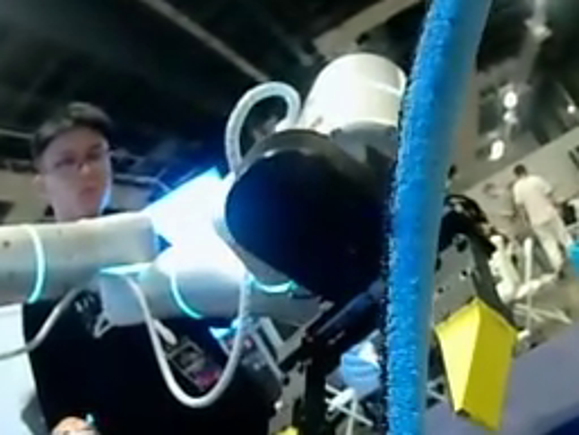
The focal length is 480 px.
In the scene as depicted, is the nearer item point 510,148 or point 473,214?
point 473,214

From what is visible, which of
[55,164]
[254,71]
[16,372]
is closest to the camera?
[55,164]

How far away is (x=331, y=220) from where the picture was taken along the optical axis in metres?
0.229

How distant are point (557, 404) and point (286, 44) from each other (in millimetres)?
6392

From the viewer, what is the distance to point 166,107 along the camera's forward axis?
6374 millimetres

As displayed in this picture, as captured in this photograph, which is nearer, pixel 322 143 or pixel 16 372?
pixel 322 143

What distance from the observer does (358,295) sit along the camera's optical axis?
0.240m

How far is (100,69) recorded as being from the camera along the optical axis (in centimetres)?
536.7

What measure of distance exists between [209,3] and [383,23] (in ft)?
8.058

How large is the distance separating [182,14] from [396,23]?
2972 millimetres

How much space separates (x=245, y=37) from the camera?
592.6cm

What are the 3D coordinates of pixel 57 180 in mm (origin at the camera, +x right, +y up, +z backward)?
(-497, 101, -933)

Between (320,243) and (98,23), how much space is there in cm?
559.1

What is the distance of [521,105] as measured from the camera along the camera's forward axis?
21.942 feet

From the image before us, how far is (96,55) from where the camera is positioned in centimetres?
518.0

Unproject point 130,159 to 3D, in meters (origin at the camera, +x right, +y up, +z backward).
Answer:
(-2.347, 0.909, -6.701)

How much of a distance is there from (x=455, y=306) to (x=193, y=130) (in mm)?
7059

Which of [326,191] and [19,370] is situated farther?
[19,370]

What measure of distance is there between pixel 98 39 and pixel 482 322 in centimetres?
580.9

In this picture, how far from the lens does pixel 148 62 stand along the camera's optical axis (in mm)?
5618

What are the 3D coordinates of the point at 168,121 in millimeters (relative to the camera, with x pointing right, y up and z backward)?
(-1760, 1405, -6613)

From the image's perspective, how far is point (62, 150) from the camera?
0.923m

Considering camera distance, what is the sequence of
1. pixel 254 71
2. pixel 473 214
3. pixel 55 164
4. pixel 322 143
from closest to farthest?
pixel 473 214 < pixel 322 143 < pixel 55 164 < pixel 254 71
